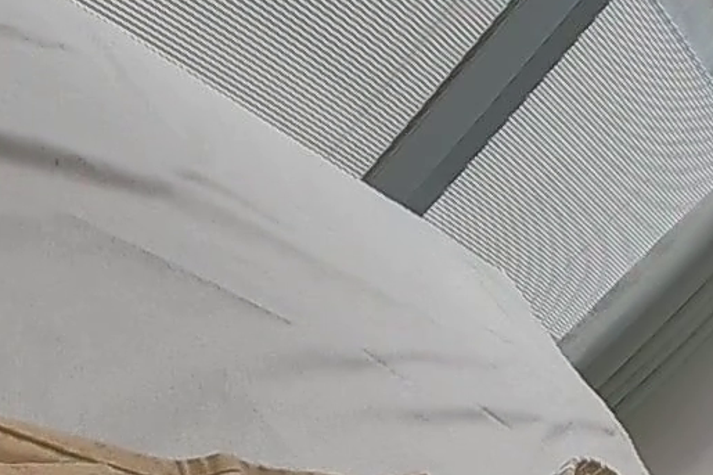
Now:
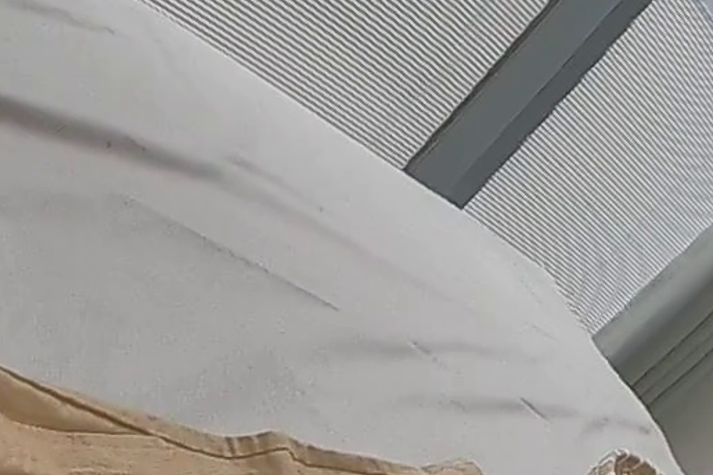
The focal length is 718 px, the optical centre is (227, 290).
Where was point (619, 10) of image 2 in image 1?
[575, 15]
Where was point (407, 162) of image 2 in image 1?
[366, 171]
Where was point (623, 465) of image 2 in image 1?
[584, 471]
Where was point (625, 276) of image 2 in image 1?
[589, 278]
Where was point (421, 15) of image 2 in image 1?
[378, 24]
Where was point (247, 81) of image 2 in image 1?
[203, 93]
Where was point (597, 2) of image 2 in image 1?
[553, 7]
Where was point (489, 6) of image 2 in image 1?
[446, 13]
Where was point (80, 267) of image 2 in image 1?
[26, 290]
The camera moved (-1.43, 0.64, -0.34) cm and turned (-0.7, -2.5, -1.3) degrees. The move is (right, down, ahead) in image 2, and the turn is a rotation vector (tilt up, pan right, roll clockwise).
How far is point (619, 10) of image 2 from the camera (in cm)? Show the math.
Match in image 1: (575, 15)
Lens distortion: too large to triangulate
Estimated depth: about 127.8 cm
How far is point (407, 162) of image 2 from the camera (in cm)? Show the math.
Match in image 1: (366, 171)
Lens distortion: small
Without the rotation = (366, 171) rotated by (0.7, 2.5, 1.3) degrees = (402, 164)
Shift in x = 402 - 407 = -5 px, too small to triangulate
Estimated depth: about 159.3 cm
